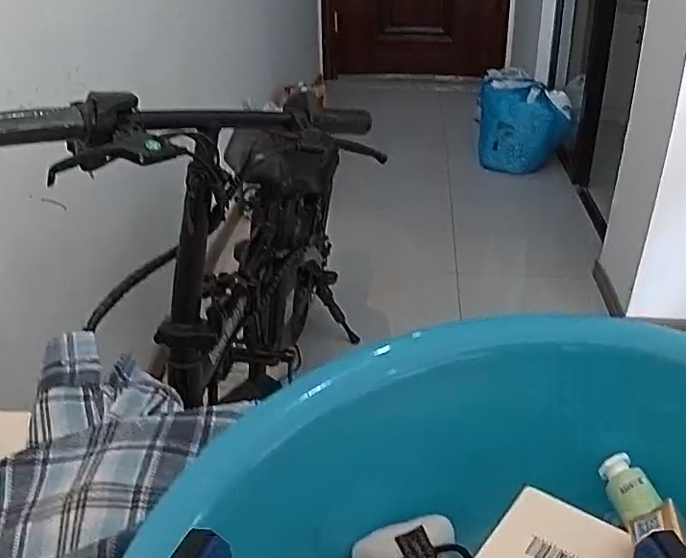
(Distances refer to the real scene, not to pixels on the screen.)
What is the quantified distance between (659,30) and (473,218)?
3.426ft

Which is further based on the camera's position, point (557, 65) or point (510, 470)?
point (557, 65)

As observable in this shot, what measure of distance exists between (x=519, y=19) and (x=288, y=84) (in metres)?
1.479

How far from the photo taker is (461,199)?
2.278 m

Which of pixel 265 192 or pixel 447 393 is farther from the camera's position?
pixel 265 192

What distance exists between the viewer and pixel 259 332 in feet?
3.756

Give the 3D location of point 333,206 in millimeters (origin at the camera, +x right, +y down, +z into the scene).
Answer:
(-38, -280, 2279)

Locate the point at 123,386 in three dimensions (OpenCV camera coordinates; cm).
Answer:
(-15.4, 6.9, 38.7)

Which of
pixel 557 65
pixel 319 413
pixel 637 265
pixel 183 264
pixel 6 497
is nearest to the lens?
pixel 319 413

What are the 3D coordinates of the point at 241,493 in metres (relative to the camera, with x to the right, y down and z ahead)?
(-0.039, 0.076, 0.203)

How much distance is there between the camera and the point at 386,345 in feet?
0.844

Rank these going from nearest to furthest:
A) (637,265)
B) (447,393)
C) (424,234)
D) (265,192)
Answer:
(447,393), (265,192), (637,265), (424,234)

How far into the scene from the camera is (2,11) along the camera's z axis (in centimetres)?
79.7

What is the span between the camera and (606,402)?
0.842ft

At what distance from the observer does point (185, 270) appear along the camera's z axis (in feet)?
2.231

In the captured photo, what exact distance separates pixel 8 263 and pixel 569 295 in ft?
4.931

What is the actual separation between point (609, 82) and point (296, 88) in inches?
55.63

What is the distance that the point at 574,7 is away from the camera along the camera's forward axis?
7.784ft

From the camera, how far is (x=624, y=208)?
60.37 inches

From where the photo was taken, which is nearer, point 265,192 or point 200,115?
point 200,115

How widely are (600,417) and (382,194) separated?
2.115 m

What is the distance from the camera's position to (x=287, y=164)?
1.003 meters

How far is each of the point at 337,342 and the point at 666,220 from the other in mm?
918
